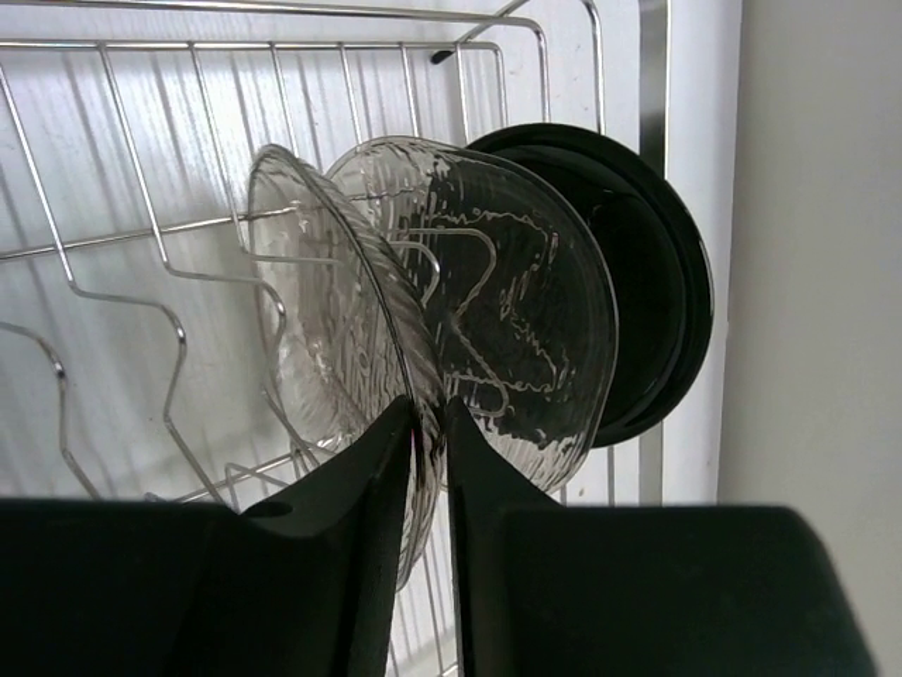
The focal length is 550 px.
Q: Looking at this frame, how far are the fingertips from the black plate seen at (x=640, y=222)?
A: 119mm
Q: Give the along-axis distance from the fingertip plane to the dish rack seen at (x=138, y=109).
A: 124mm
Q: Would you say the dish rack is left or right of the gripper?
A: left
